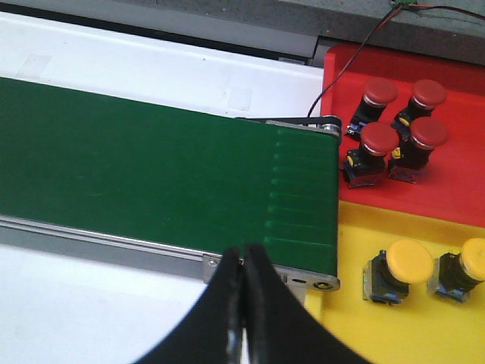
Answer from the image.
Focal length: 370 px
Which way should the yellow tray at pixel (x=428, y=329) slide to reach the nearer side edge of the photo, right or left?
Answer:
right
Rotating the image by a full turn, which half holds the red button at pixel (x=380, y=138), left or right?
Answer:
right
